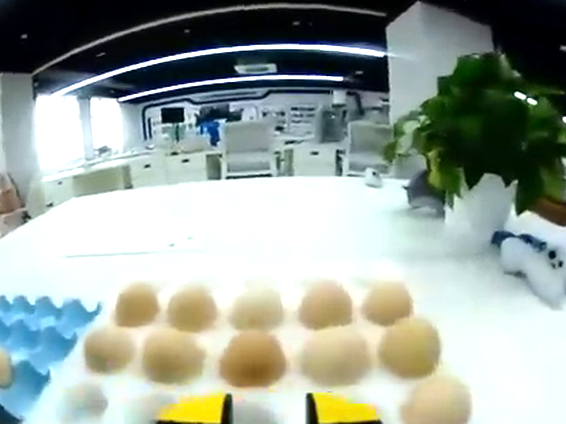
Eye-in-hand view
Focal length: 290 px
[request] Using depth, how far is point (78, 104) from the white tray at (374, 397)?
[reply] I'd say 7.02 m.
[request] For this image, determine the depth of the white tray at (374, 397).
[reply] The white tray at (374, 397) sits about 0.13 m away.
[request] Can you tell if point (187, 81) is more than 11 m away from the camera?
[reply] no
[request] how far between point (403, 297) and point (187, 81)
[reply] Around 6.84 m.
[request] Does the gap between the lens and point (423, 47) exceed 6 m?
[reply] no
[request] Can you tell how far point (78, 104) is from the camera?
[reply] Close to 4.84 m.
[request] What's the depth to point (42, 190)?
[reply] I'd estimate 2.57 m.
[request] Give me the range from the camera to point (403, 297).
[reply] Close to 0.20 m.
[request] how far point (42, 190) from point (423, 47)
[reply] Looks like 4.57 m.
